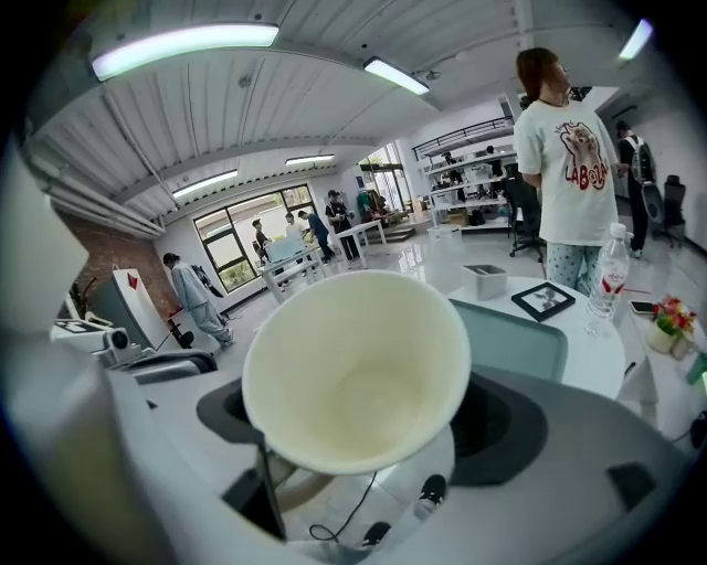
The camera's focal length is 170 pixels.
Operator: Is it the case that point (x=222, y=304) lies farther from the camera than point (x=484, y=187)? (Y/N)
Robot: Y
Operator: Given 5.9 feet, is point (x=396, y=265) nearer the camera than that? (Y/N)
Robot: N
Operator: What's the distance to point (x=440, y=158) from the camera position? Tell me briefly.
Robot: From the viewpoint of this photo, point (x=440, y=158) is 9.6 feet away.
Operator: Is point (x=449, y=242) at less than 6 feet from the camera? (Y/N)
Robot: N
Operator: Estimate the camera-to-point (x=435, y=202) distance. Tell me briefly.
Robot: Seen from the camera, point (x=435, y=202) lies at a depth of 10.1 feet.
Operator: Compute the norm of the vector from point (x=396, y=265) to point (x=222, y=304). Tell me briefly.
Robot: The distance separating point (x=396, y=265) and point (x=222, y=304) is roughly 14.2 feet.
